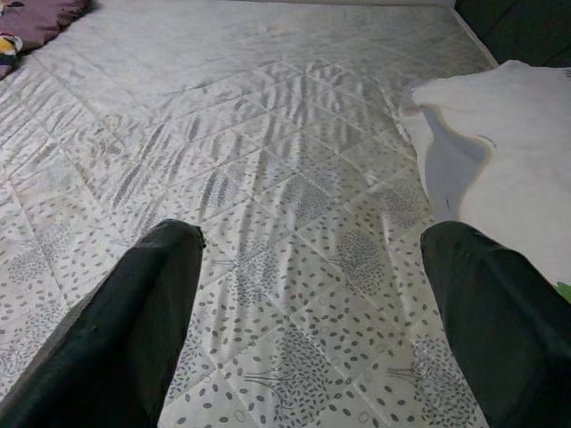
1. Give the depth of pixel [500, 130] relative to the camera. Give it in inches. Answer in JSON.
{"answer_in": 18.1}
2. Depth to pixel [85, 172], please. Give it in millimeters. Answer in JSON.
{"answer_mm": 624}
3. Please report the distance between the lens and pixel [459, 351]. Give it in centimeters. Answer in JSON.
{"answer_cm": 8.6}
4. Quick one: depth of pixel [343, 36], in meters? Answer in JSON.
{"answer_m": 1.047}
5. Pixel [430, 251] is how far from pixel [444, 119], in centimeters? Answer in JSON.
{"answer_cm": 50.6}
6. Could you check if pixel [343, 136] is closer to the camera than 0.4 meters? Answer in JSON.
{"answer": false}
